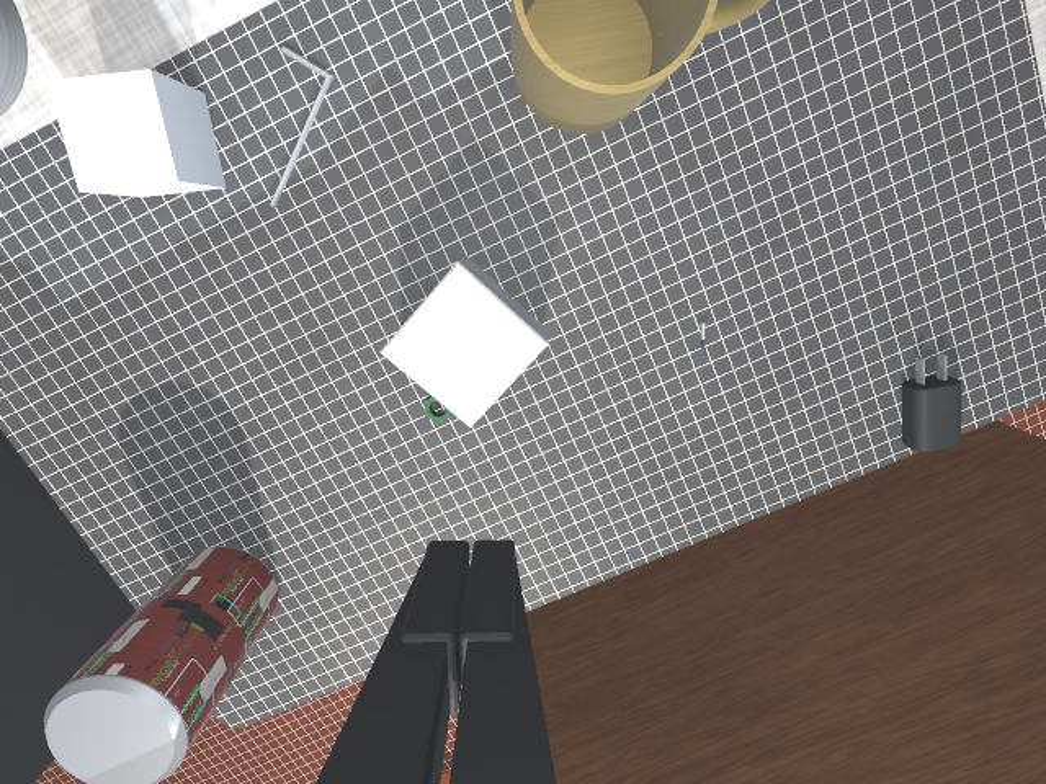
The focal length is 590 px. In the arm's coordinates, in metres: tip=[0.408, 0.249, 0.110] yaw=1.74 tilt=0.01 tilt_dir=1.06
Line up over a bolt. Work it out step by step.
Bolt: at (703, 338)
Spot straight below the gripper: (495, 368)
Offset right in the picture ≈ 0.122 m
Offset up in the picture ≈ 0.002 m
Picture right, in the arm's axes = (cos(yaw), sin(yaw)) = (cos(1.74), sin(1.74)) = (-0.168, 0.986)
Picture up, in the arm's axes = (-sin(yaw), cos(yaw)) = (-0.986, -0.168)
Move = offset right × picture right + offset up × picture up = 0.122 × (-0.168, 0.986) + 0.002 × (-0.986, -0.168) = (-0.022, 0.120) m
Target = tip + move = (0.408, 0.249) + (-0.022, 0.120) = (0.386, 0.369) m
Length of the move = √((-0.022)² + 0.120²) = 0.122 m
Already lined up (within 0.02 m)? 0.122 ≥ 0.02, so no
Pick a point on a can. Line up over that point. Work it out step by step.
Can: at (162, 672)
Spot straight below the gripper: (495, 368)
Offset right in the picture ≈ -0.161 m
Offset up in the picture ≈ -0.135 m
Picture right, in the arm's axes = (cos(yaw), sin(yaw)) = (cos(1.74), sin(1.74)) = (-0.168, 0.986)
Picture up, in the arm's axes = (-sin(yaw), cos(yaw)) = (-0.986, -0.168)
Move = offset right × picture right + offset up × picture up = -0.161 × (-0.168, 0.986) + (-0.135) × (-0.986, -0.168) = (0.160, -0.136) m
Target = tip + move = (0.408, 0.249) + (0.160, -0.136) = (0.568, 0.113) m
Length of the move = √(0.160² + (-0.136)²) = 0.210 m
Already lined up (within 0.02 m)? 0.210 ≥ 0.02, so no
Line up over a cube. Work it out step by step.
Cube: at (466, 342)
Spot straight below the gripper: (495, 368)
Offset right in the picture ≈ -0.014 m
Offset up in the picture ≈ 0.014 m
Picture right, in the arm's axes = (cos(yaw), sin(yaw)) = (cos(1.74), sin(1.74)) = (-0.168, 0.986)
Picture up, in the arm's axes = (-sin(yaw), cos(yaw)) = (-0.986, -0.168)
Move = offset right × picture right + offset up × picture up = -0.014 × (-0.168, 0.986) + 0.014 × (-0.986, -0.168) = (-0.011, -0.016) m
Target = tip + move = (0.408, 0.249) + (-0.011, -0.016) = (0.397, 0.233) m
Length of the move = √((-0.011)² + (-0.016)²) = 0.019 m
Already lined up (within 0.02 m)? 0.019 < 0.02, so yes
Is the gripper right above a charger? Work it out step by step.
Charger: at (932, 409)
Spot straight below the gripper: (495, 368)
Offset right in the picture ≈ 0.254 m
Offset up in the picture ≈ -0.037 m
Picture right, in the arm's axes = (cos(yaw), sin(yaw)) = (cos(1.74), sin(1.74)) = (-0.168, 0.986)
Picture up, in the arm's axes = (-sin(yaw), cos(yaw)) = (-0.986, -0.168)
Move = offset right × picture right + offset up × picture up = 0.254 × (-0.168, 0.986) + (-0.037) × (-0.986, -0.168) = (-0.006, 0.257) m
Target = tip + move = (0.408, 0.249) + (-0.006, 0.257) = (0.402, 0.506) m
Length of the move = √((-0.006)² + 0.257²) = 0.257 m
Lined up (within 0.02 m)? 0.257 ≥ 0.02, so no
